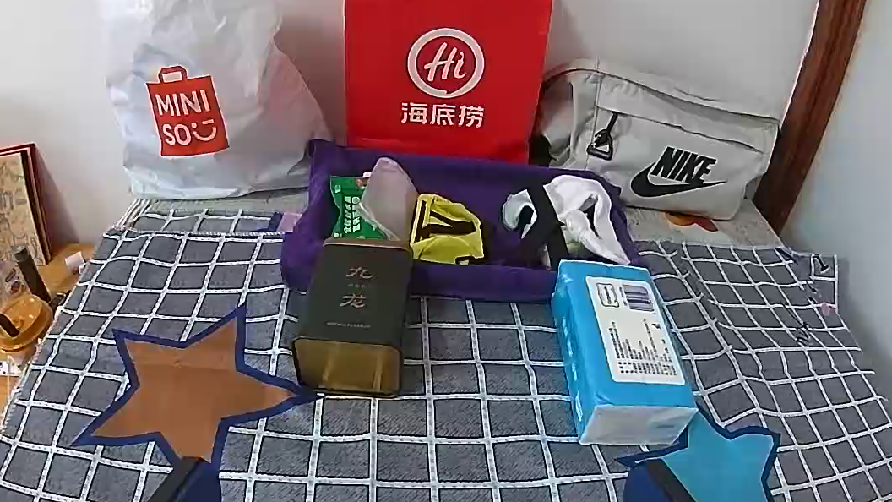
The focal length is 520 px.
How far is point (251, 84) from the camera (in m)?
0.456
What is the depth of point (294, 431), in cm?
37.2
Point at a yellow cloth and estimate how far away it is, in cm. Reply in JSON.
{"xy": [444, 236], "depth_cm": 48.9}
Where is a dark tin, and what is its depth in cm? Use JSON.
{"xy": [356, 316], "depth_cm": 37.5}
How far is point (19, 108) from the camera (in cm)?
60.7
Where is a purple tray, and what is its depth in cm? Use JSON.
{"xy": [474, 282], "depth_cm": 47.1}
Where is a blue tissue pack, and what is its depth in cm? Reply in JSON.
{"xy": [626, 362], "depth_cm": 36.7}
